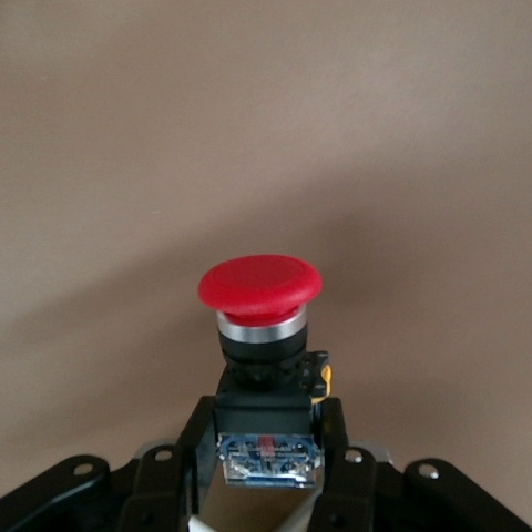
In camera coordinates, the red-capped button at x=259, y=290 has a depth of 13.8 centimetres.
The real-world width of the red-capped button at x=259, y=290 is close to 4.0 centimetres.
